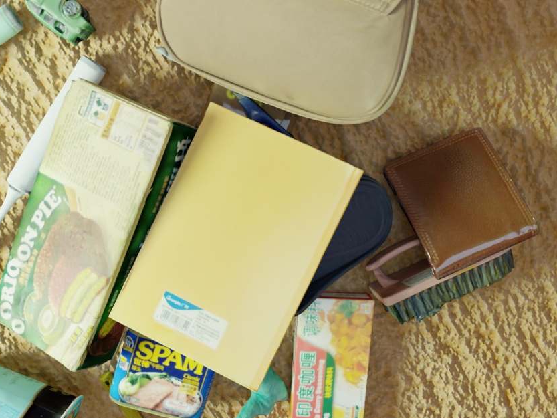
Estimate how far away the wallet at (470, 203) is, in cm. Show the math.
Edge pixels: (430, 144), (488, 256)
True size across the line of sight ≈ 11.9 cm
Size in pixels = sqrt((488 - 430)^2 + (256 - 144)^2) = 126 px
Focal length ≈ 610 px
Distance from the camera = focal length * true size / size in pixels = 610 * 11.9 / 126 = 57.6 cm
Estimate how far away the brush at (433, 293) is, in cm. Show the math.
Edge pixels: (387, 310), (509, 248)
True size across the line of sight ≈ 13.5 cm
Size in pixels = sqrt((509 - 387)^2 + (310 - 248)^2) = 137 px
Distance from the camera = focal length * true size / size in pixels = 610 * 13.5 / 137 = 60.1 cm
